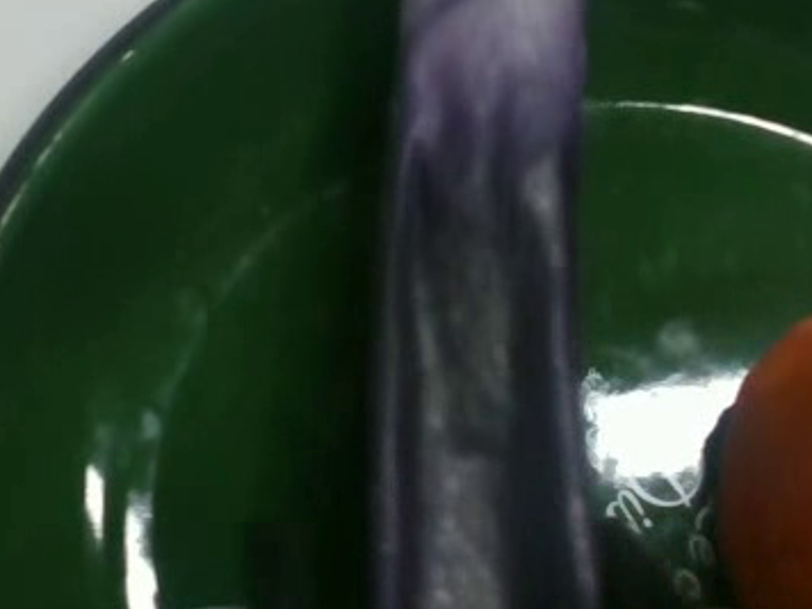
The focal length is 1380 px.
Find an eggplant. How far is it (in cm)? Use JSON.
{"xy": [489, 128], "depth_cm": 20.5}
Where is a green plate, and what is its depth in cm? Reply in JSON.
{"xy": [140, 398], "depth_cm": 23.6}
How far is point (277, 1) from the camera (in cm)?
23.4
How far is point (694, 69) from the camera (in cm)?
25.4
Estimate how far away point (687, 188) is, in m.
0.249
